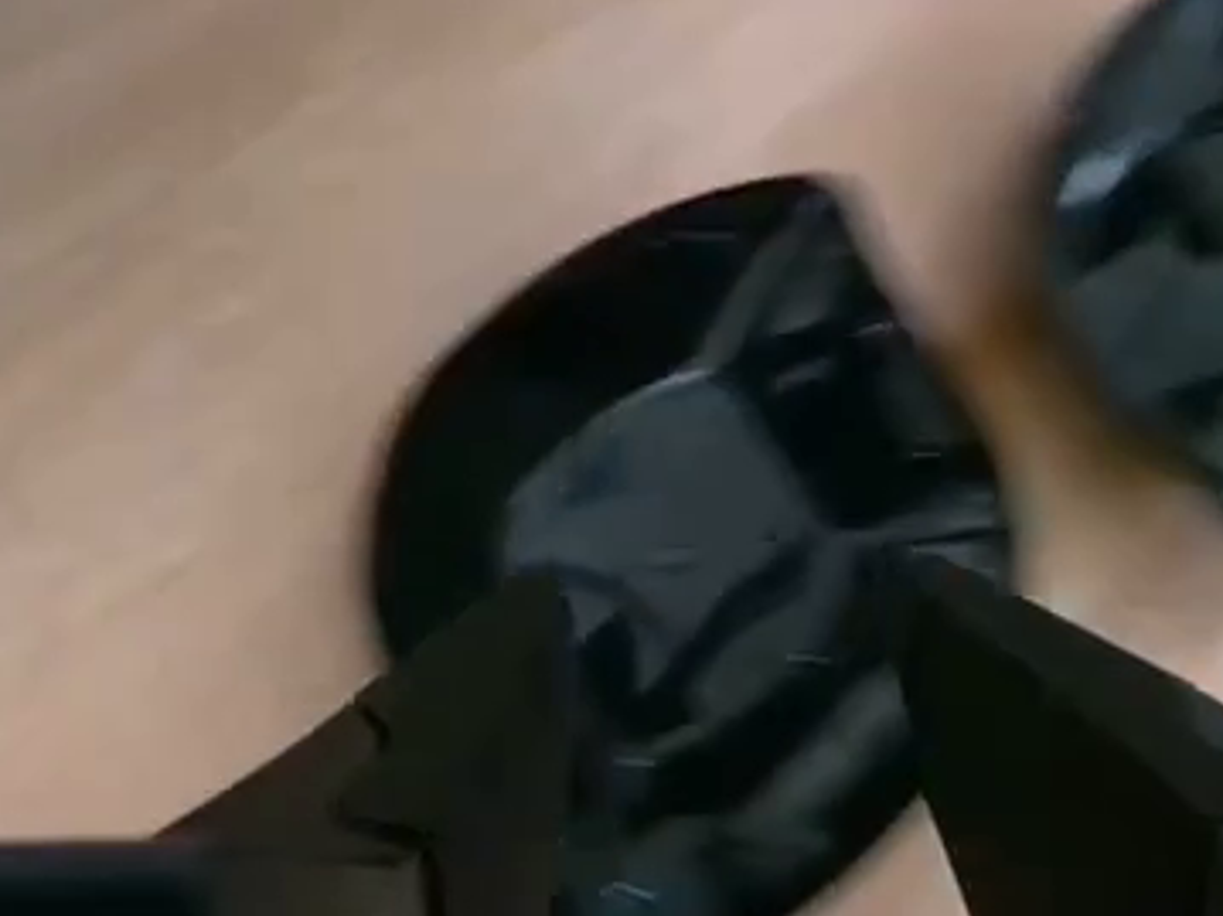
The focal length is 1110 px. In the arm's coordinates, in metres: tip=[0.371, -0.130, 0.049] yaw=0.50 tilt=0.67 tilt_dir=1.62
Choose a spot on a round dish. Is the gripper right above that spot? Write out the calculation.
Round dish: pixel (683, 563)
Where the gripper would land: (601, 614)
Offset right in the image ≈ 0.011 m
Offset up in the image ≈ 0.007 m
Image right, in the arm's axes = (cos(yaw), sin(yaw)) = (cos(0.50), sin(0.50)) = (0.878, 0.479)
Image up, in the arm's axes = (-sin(yaw), cos(yaw)) = (-0.479, 0.878)
Move = offset right × image right + offset up × image up = 0.011 × (0.878, 0.479) + 0.007 × (-0.479, 0.878) = (0.006, 0.011) m
Target = tip + move = (0.371, -0.130) + (0.006, 0.011) = (0.377, -0.119) m
Length of the move = √(0.006² + 0.011²) = 0.013 m
Lined up (within 0.02 m)? 0.013 < 0.02, so yes
